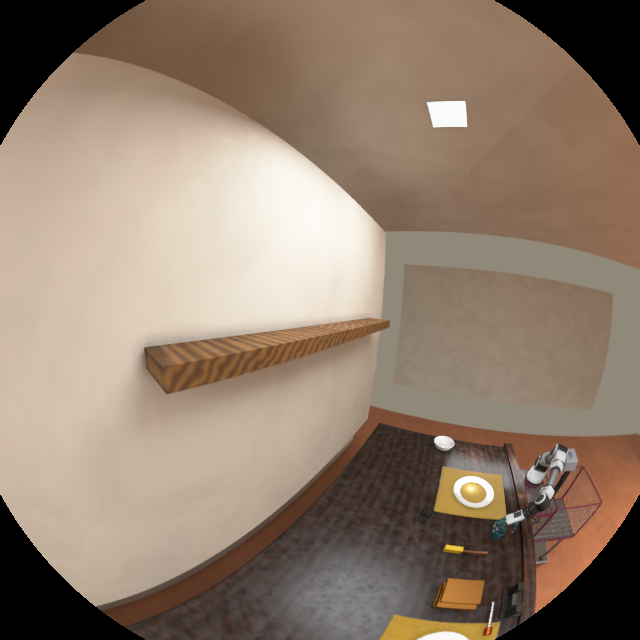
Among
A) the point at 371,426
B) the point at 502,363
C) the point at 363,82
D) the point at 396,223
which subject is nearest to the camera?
the point at 363,82

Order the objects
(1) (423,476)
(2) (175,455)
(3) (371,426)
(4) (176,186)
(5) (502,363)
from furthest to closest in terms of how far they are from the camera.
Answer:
1. (5) (502,363)
2. (3) (371,426)
3. (1) (423,476)
4. (2) (175,455)
5. (4) (176,186)

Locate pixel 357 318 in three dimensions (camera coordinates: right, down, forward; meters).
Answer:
(0.228, -0.009, 1.320)

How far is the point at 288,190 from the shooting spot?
0.682m

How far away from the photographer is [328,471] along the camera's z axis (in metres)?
2.191

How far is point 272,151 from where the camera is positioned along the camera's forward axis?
0.580 m

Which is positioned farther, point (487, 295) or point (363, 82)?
point (487, 295)

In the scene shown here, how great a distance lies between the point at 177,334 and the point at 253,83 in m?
1.046

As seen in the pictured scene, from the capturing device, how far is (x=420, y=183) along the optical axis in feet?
4.291

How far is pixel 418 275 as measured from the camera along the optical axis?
470.3cm

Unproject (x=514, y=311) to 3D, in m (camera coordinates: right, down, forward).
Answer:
(4.282, -0.187, 3.495)

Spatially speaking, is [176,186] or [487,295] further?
[487,295]

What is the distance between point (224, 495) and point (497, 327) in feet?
17.543

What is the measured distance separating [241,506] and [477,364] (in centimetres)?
517.7

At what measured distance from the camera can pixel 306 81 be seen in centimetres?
52.2

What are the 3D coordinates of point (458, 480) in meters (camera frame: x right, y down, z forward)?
(0.904, 1.047, 0.957)

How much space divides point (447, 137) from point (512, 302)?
455.1cm

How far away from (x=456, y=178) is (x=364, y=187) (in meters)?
0.740

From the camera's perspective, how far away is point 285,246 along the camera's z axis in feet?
2.354

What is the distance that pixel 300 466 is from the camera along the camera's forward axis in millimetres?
962

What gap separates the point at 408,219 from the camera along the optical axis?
6.857ft

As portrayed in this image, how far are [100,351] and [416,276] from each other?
17.441 ft
